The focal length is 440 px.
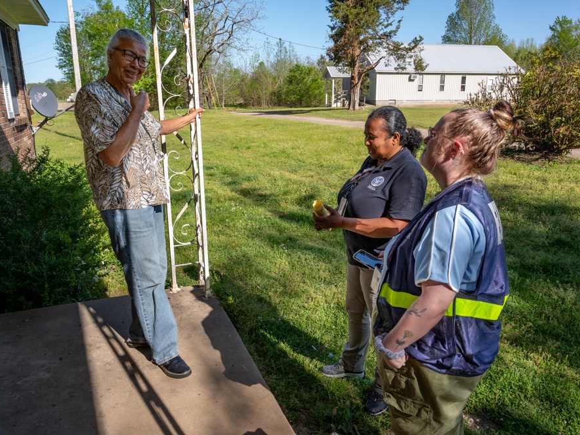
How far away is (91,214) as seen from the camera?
4.80 metres

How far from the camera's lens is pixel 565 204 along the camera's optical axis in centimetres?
717

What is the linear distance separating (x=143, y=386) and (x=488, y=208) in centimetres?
211

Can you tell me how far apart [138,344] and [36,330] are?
2.62 ft

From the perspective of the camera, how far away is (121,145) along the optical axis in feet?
7.44

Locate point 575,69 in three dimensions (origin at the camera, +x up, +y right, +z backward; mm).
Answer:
(3245, 6261, -9654)

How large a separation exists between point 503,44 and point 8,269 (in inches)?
2612

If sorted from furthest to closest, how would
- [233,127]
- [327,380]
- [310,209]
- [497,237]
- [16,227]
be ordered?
[233,127] → [310,209] → [16,227] → [327,380] → [497,237]

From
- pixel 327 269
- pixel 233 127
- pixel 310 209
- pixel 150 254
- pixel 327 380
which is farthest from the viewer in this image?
pixel 233 127

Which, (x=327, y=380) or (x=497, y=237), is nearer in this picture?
(x=497, y=237)

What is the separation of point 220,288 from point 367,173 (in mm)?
2281

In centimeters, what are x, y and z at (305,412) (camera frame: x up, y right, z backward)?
(-126, 10, -285)

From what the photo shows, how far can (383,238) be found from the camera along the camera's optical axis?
8.42 feet

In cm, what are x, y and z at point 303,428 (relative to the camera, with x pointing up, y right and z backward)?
(-130, 8, -271)

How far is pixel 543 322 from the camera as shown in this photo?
3.81m

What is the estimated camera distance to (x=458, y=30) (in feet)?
188

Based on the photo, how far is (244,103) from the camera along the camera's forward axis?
1728 inches

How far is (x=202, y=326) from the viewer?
10.6 feet

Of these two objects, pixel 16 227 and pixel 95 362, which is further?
pixel 16 227

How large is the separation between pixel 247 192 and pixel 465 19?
59.0m

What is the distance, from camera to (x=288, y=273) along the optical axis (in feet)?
15.9

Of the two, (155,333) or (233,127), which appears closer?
(155,333)

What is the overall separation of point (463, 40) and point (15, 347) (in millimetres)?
64119
